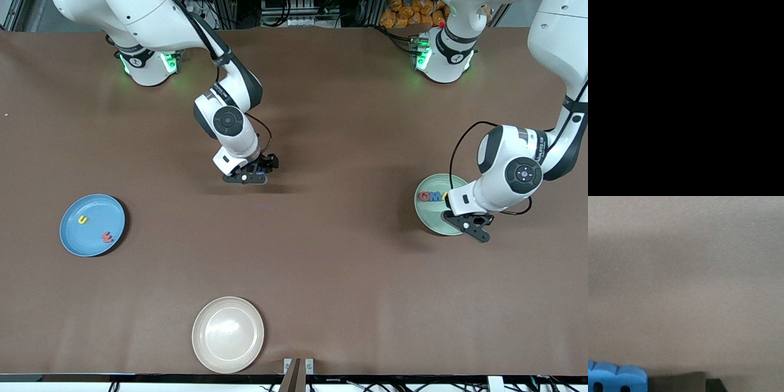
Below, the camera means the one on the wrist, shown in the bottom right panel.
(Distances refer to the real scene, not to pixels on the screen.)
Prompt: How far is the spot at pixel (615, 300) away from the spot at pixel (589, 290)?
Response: 0.5 inches.

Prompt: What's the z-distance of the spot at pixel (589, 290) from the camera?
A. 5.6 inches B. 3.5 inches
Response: A. 5.6 inches

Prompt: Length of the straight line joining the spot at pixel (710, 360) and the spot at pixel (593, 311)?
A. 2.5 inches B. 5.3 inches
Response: A. 2.5 inches

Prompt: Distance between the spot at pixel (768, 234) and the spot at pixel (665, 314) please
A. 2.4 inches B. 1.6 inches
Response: A. 2.4 inches

